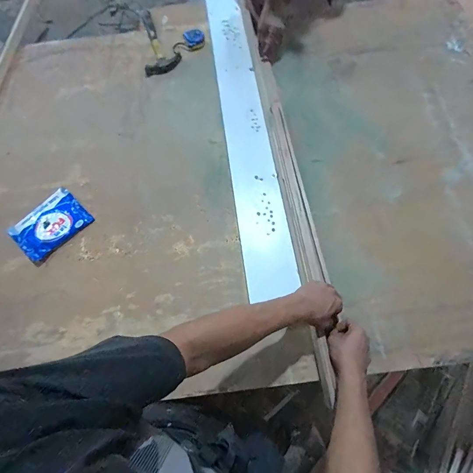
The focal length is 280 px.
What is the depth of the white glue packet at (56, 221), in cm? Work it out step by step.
Edge pixels: (21, 250), (79, 202)
Actual size parallel to the image plane ≈ 20.1 cm
Apparent size = √((79 − 21)² + (250 − 202)²) = 75 px
Depth = focal length × actual size ÷ apparent size = 280 × 20.1 ÷ 75 = 75.0 cm
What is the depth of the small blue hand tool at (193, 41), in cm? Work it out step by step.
Edge pixels: (193, 28), (193, 50)
Actual size parallel to the image plane ≈ 7.8 cm
Apparent size = 50 − 28 = 22 px
Depth = focal length × actual size ÷ apparent size = 280 × 7.8 ÷ 22 = 99.3 cm
